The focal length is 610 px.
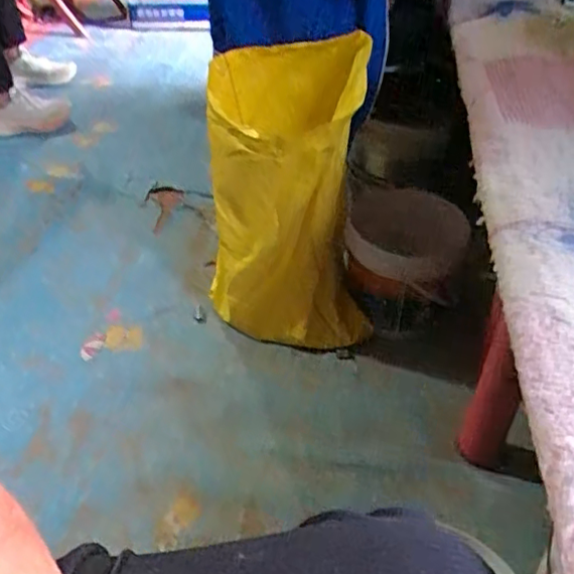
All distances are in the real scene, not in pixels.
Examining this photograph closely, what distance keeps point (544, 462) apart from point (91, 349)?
0.845 metres

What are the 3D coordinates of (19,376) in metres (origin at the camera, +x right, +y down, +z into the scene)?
(-0.446, 0.149, 1.025)

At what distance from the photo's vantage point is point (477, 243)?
0.889m

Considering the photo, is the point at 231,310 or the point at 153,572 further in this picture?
the point at 231,310

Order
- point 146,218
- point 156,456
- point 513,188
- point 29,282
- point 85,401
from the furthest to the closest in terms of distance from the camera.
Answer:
point 146,218 → point 29,282 → point 85,401 → point 156,456 → point 513,188

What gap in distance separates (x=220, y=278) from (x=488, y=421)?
48.7cm

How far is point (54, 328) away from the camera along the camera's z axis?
106.8 cm

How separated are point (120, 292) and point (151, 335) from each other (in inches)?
5.61

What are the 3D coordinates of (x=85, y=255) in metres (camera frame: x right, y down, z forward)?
(-0.413, -0.065, 1.256)

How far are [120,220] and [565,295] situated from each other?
3.480ft

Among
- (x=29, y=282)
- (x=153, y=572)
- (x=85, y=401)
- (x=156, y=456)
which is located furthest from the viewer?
(x=29, y=282)

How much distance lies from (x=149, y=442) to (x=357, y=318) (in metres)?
0.414

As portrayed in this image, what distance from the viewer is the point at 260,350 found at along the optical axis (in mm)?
1029

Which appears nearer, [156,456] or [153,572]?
[153,572]

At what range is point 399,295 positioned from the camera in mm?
1020

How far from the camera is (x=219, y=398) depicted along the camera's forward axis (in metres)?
0.971

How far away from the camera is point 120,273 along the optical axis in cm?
120.6

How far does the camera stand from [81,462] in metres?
0.900

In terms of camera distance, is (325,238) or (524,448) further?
(325,238)

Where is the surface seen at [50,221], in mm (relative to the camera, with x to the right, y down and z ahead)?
(-510, -142, 1326)

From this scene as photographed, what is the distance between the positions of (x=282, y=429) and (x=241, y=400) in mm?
82

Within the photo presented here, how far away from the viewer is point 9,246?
4.179 ft

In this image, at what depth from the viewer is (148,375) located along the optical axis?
38.87 inches
